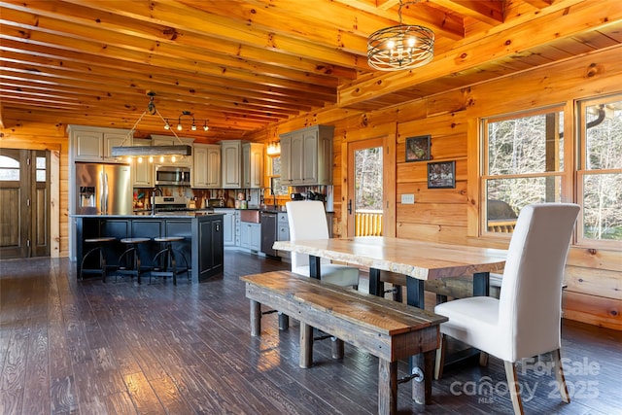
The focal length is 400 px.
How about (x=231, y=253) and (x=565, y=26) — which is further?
(x=231, y=253)

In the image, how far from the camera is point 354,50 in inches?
157

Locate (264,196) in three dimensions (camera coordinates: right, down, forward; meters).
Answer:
(-1.00, -0.23, 8.74)

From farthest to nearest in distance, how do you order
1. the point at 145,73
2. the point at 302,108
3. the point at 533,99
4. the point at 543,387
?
the point at 302,108 → the point at 145,73 → the point at 533,99 → the point at 543,387

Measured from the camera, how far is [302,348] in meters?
2.68

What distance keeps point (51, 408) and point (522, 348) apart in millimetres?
2457

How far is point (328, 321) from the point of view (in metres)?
2.38

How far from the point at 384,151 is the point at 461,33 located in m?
2.08

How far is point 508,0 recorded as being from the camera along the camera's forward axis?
3428 mm

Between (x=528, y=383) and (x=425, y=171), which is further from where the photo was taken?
(x=425, y=171)

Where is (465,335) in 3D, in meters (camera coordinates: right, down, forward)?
(0.84, 0.70, 2.20)

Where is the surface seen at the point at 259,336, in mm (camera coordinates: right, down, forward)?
(-412, 1043, 3248)

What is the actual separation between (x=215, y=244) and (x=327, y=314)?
3803mm

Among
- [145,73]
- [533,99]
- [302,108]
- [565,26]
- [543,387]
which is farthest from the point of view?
[302,108]

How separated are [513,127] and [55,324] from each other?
4.75 meters

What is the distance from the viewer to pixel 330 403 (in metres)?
2.19

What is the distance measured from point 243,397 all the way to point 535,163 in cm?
343

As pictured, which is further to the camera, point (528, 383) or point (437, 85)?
point (437, 85)

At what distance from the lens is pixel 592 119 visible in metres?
3.53

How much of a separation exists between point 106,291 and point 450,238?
4.16m

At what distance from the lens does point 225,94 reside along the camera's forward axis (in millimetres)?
6086

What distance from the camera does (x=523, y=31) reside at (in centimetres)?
327

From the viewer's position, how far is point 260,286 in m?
3.09
